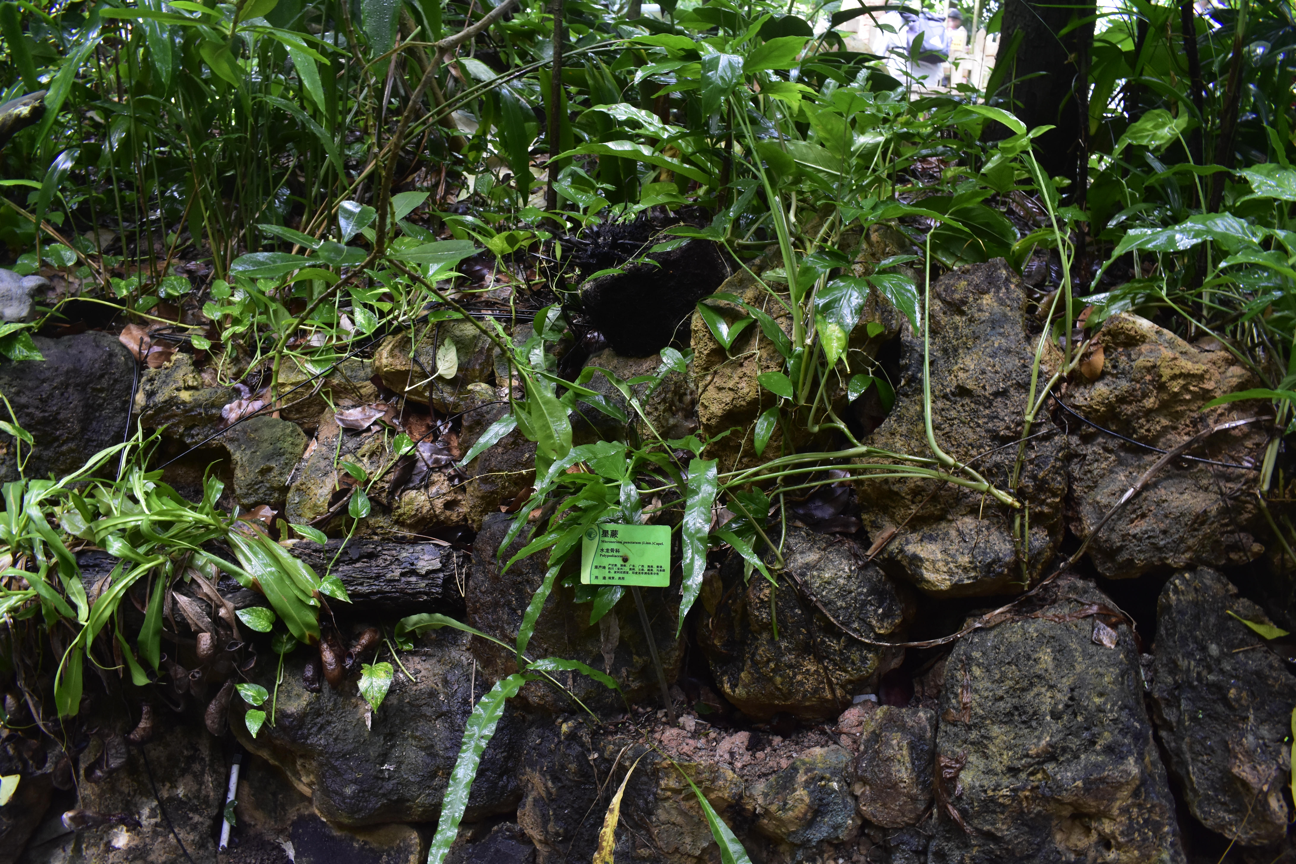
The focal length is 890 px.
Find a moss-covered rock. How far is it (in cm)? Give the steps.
Position in the image: (969, 433)
Edges: (959, 593), (980, 264)
Span in pixels = √((980 - 959)² + (593 - 264)²) = 330 px
True span ≈ 41.5 cm
Distance = focal length · true span / span in pixels = 890 · 41.5 / 330 = 111.9 cm
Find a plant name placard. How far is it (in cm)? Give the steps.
Position in the image: (626, 555)
Edges: (581, 556), (669, 555)
Span in pixels = √((669 - 581)² + (556 - 555)²) = 88 px
True span ≈ 10.3 cm
Distance = focal length · true span / span in pixels = 890 · 10.3 / 88 = 104.2 cm
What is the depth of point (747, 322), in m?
1.18
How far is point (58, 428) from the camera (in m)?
1.48
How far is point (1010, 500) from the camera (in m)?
1.08
